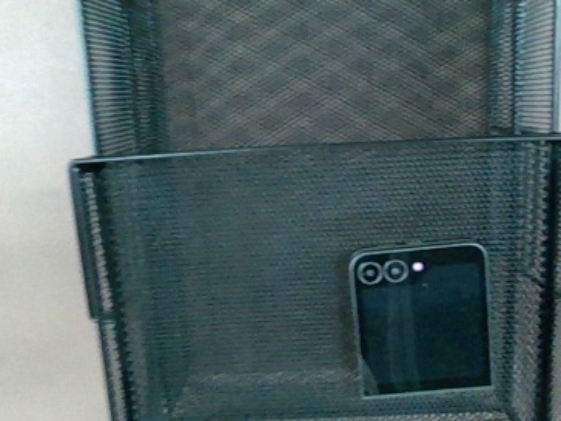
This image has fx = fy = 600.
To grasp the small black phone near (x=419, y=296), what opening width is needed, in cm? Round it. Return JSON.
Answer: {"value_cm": 7}
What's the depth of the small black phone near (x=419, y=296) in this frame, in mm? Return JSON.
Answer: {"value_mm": 315}
